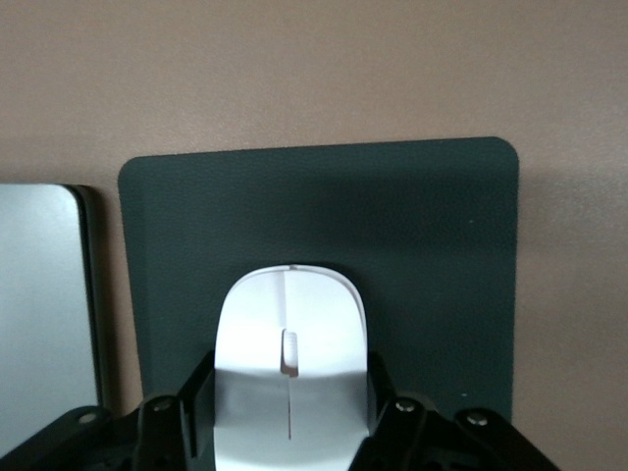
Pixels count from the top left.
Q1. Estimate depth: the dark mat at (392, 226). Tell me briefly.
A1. Depth: 15.3 centimetres.

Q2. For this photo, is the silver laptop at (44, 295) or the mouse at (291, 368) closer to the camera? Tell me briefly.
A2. The nearer one is the mouse.

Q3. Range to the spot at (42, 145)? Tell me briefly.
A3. I'd say 15.9 centimetres.

